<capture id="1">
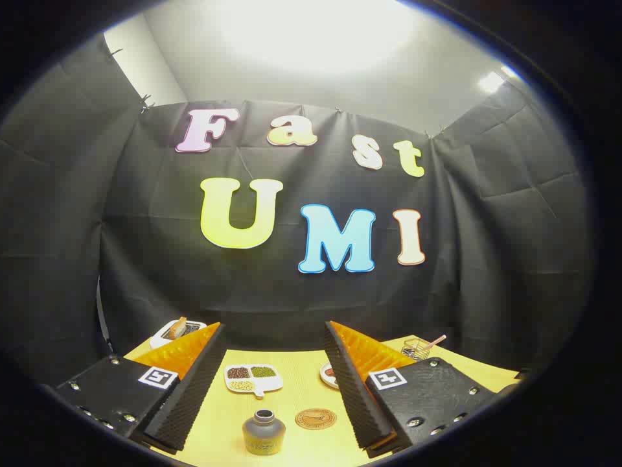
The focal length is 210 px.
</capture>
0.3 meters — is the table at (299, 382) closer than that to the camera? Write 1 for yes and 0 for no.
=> 0
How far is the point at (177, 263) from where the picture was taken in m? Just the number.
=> 0.651
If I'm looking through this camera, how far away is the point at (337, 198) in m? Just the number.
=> 0.883
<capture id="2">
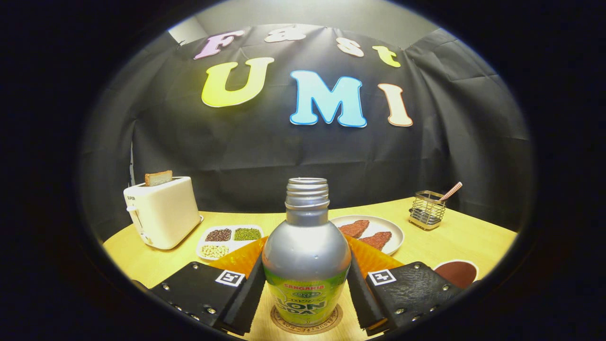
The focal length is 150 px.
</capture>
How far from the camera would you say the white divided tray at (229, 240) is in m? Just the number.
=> 0.285
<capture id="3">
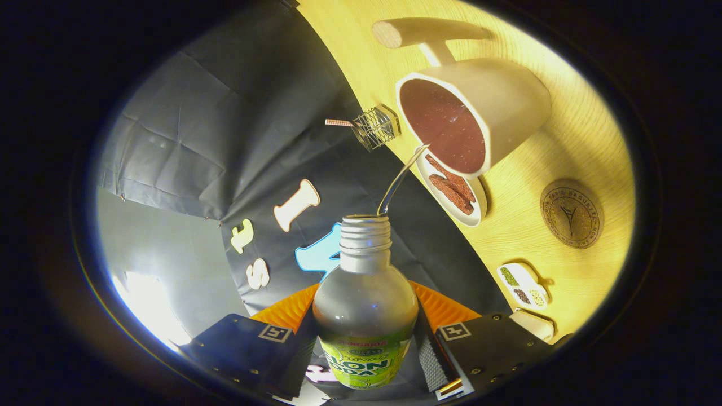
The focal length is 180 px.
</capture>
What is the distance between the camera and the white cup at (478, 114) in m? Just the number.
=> 0.049
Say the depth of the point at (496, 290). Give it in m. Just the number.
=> 0.434
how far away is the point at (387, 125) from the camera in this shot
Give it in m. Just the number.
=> 0.354
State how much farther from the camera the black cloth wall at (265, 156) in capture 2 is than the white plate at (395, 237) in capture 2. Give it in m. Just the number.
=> 0.243
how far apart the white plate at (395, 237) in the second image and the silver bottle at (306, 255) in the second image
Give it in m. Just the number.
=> 0.306
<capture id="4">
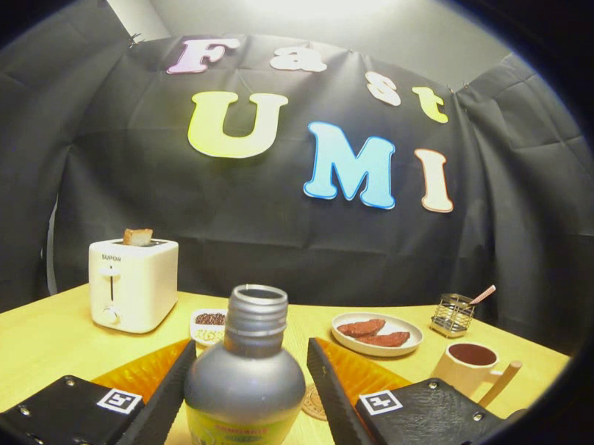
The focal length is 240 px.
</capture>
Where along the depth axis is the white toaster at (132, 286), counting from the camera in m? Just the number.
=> 0.283
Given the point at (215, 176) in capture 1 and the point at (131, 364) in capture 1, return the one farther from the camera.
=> point at (215, 176) in capture 1
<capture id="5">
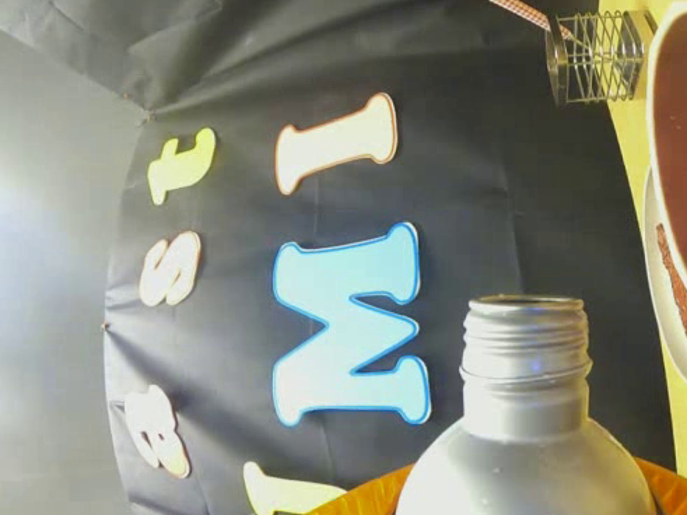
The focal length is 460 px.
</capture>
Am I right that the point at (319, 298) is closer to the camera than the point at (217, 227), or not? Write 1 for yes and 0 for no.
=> 1
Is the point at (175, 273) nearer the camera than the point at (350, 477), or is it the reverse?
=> point at (350, 477)
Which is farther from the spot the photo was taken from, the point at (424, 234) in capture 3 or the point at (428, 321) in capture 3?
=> point at (424, 234) in capture 3
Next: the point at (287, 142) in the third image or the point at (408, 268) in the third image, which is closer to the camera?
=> point at (408, 268) in the third image
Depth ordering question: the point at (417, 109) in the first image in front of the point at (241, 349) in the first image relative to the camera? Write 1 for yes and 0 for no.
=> 0
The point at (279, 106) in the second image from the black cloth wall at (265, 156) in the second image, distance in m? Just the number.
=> 0.221
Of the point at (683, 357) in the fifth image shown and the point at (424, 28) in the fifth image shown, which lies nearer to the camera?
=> point at (683, 357) in the fifth image shown
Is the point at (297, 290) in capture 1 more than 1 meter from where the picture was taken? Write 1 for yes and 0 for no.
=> 0
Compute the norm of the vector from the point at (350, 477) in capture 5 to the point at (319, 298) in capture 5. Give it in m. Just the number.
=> 0.330
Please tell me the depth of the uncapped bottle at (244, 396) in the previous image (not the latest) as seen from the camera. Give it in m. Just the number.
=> 0.077
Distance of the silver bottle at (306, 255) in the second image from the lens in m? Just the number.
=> 0.082
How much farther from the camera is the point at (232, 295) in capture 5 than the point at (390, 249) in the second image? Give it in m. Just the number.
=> 0.645
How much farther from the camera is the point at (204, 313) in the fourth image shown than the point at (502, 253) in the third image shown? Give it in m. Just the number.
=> 0.148
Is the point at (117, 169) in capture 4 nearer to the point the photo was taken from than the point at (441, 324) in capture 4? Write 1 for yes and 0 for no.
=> 0
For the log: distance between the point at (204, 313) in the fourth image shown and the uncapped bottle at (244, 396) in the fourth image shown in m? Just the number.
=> 0.390
